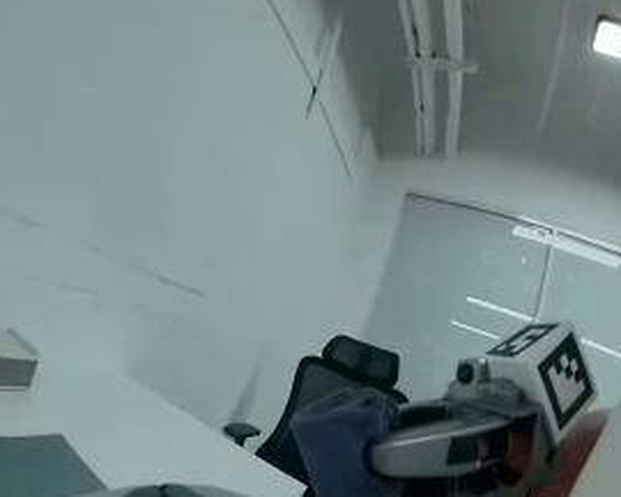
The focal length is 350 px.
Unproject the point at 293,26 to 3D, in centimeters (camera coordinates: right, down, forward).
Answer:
(-1.0, -93.0, 144.3)

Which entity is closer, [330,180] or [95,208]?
[95,208]

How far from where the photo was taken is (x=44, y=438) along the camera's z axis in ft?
1.085

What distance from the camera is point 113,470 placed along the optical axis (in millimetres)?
365

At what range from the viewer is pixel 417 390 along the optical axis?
2.408m

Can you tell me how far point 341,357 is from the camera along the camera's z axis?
1.653m

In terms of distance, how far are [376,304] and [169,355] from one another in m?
1.912

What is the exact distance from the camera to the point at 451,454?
0.702 feet

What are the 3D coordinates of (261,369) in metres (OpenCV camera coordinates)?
(-0.228, 0.617, 1.737)

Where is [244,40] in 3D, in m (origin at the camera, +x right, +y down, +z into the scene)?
(-0.172, -0.720, 1.156)

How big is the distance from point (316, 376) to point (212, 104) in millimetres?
1228

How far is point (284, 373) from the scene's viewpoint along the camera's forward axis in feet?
6.720

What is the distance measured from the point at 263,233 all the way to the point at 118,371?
0.840 m

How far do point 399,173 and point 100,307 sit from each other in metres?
2.647

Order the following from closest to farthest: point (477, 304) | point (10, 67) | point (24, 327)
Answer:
point (10, 67) → point (24, 327) → point (477, 304)

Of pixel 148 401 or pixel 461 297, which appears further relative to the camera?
pixel 461 297

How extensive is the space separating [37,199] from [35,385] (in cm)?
39.6

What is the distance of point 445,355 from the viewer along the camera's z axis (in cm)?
245.0

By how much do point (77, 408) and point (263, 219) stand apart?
3.539 feet

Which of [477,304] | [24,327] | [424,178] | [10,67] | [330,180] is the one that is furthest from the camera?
[424,178]

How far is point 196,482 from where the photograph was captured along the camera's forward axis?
0.452 m

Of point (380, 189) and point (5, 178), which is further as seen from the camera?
point (380, 189)

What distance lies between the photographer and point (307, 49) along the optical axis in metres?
1.588
